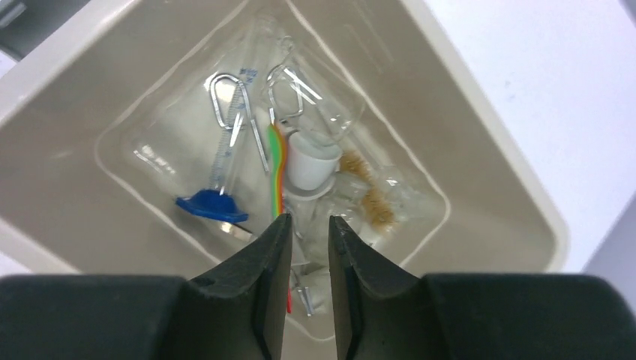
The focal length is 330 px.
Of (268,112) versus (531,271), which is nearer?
(531,271)

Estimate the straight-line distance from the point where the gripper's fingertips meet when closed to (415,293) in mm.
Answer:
112

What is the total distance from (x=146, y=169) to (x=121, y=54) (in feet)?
0.457

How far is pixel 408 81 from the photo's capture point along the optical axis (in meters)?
0.210

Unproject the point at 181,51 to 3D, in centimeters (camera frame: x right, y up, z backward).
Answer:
(-8.9, 8.5, -21.6)

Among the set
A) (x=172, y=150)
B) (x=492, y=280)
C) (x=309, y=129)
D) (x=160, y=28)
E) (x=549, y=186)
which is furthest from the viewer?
(x=549, y=186)

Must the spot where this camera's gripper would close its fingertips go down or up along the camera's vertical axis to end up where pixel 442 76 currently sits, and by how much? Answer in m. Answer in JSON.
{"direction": "up", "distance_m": 0.075}

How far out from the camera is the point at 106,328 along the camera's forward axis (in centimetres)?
3.0

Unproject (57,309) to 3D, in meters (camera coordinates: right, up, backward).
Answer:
(-0.025, -0.013, -0.031)

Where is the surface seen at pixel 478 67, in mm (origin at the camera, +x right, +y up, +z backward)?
(171, 118, -339)

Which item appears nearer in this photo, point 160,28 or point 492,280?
point 492,280

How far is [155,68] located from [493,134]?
0.209 m

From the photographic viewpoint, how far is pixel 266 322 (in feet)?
0.251

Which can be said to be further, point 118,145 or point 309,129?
point 309,129

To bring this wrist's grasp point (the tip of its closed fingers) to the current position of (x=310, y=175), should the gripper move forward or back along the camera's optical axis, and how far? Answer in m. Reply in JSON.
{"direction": "forward", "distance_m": 0.119}

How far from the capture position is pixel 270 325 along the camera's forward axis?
0.270 feet

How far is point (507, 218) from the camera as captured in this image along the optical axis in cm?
24.7

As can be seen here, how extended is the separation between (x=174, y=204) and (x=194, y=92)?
97 mm

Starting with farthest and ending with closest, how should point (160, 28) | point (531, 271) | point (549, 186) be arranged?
point (549, 186), point (531, 271), point (160, 28)

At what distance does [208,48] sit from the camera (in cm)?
25.1

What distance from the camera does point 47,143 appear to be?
6.34 inches

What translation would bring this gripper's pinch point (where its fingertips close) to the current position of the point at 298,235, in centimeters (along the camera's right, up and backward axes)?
(-1.4, -3.7, -17.0)

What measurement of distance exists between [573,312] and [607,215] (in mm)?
546

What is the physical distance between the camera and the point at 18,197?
141 millimetres

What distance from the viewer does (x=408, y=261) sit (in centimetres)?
31.1

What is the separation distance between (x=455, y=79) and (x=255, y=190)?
0.192 m

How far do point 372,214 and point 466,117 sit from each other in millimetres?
154
